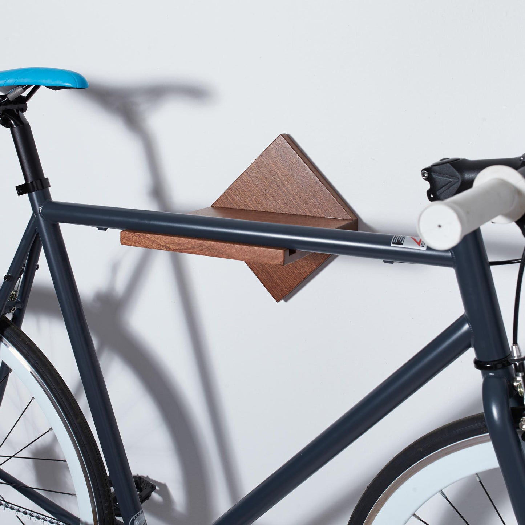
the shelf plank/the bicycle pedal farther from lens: the bicycle pedal
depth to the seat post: 102.1 cm
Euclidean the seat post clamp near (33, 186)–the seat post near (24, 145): 5.4 cm
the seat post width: 2.5 cm
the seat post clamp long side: 4.4 cm
